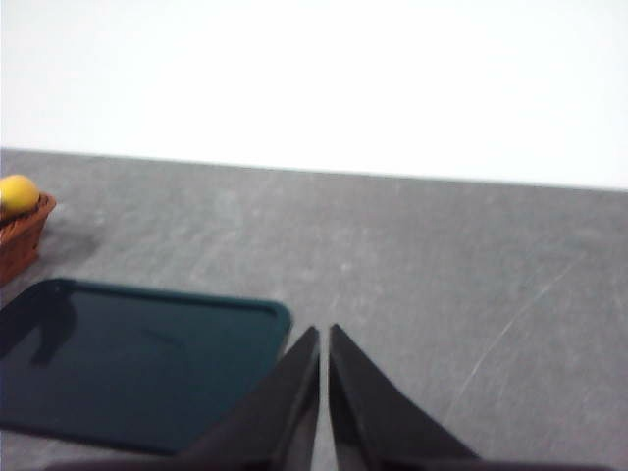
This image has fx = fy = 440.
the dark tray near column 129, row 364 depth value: 36.4 cm
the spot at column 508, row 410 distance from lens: 33.2 cm
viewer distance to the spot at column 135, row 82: 70.4 cm
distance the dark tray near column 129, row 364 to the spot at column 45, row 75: 58.9 cm
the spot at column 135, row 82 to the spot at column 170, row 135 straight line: 9.3 cm
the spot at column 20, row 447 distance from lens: 30.1 cm
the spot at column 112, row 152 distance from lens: 77.0 cm
